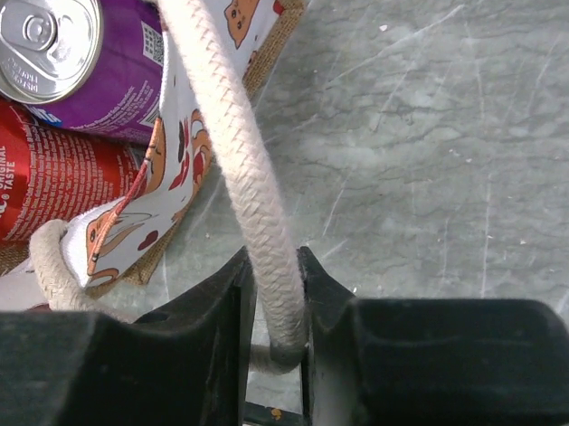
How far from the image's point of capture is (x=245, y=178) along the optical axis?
0.078 metres

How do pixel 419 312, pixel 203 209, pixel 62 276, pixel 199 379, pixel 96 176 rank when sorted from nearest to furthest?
pixel 419 312 → pixel 199 379 → pixel 62 276 → pixel 96 176 → pixel 203 209

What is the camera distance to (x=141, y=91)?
0.482 ft

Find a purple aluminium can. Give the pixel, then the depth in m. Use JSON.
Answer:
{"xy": [112, 81], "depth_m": 0.135}

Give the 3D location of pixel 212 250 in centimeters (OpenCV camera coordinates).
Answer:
(-4.9, 2.5, 24.0)

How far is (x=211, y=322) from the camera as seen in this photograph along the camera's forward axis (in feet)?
0.252

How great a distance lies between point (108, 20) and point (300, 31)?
0.427 feet

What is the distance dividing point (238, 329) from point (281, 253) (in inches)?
1.49

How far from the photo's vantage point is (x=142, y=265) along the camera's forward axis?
246mm

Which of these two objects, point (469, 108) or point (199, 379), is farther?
point (469, 108)

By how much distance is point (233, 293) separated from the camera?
104 millimetres

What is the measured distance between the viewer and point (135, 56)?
0.451 ft

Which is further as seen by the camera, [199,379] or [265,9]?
[265,9]

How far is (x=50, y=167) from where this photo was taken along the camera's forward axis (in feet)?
0.476

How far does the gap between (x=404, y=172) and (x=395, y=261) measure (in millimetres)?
55

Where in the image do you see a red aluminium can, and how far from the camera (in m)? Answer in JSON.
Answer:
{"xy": [44, 182], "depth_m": 0.143}

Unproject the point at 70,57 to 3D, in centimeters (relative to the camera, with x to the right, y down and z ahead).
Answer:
(-7.7, -5.6, 12.8)

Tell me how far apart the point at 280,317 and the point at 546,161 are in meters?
0.191

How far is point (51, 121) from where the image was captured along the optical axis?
5.61 inches
